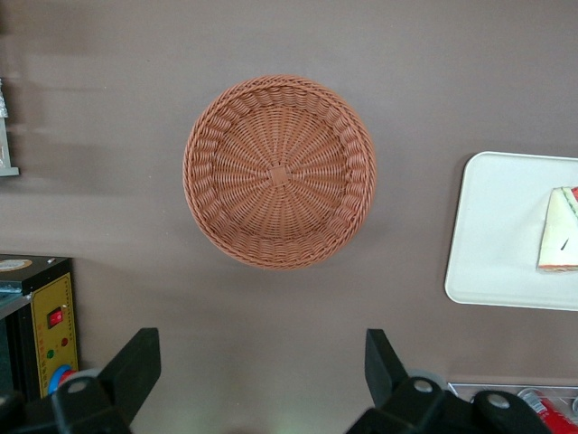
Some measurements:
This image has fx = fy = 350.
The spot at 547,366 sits 25.8in from the camera.
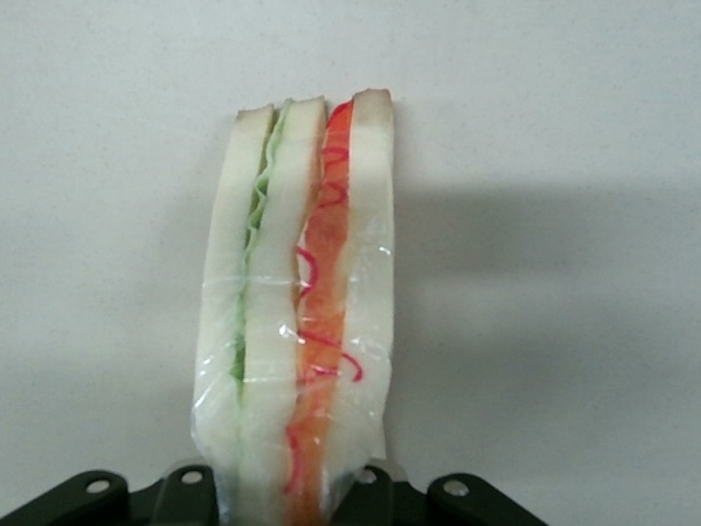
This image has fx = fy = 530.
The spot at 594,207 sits 7.2in from the camera.
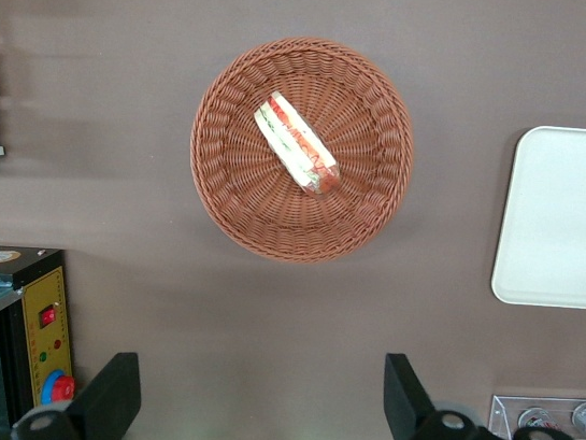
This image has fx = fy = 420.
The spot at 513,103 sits 22.9in from the camera.
